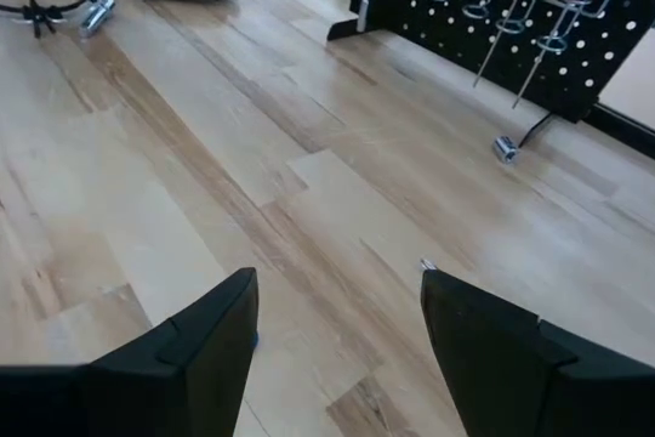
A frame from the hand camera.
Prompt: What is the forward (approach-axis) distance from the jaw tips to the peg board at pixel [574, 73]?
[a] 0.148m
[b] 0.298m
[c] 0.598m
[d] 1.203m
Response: b

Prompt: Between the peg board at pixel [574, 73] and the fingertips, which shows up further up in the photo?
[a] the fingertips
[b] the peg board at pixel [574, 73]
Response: b

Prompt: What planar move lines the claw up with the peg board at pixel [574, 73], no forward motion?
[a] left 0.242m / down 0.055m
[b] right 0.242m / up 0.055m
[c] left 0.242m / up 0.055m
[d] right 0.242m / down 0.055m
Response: b

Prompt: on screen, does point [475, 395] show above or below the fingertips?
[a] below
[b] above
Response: a

